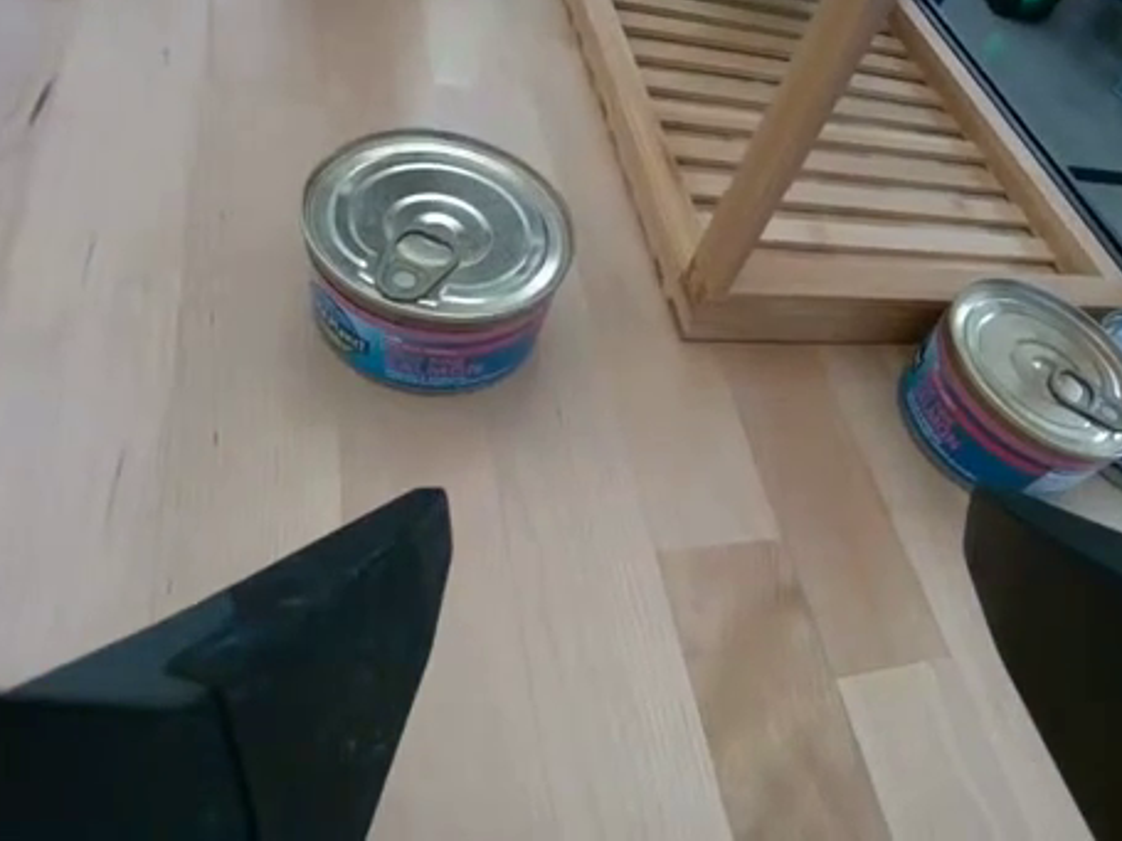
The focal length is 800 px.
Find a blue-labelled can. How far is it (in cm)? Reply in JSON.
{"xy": [1022, 395], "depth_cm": 28.7}
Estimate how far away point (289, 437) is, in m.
0.237
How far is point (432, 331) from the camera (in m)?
0.236
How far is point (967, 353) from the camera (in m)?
0.291
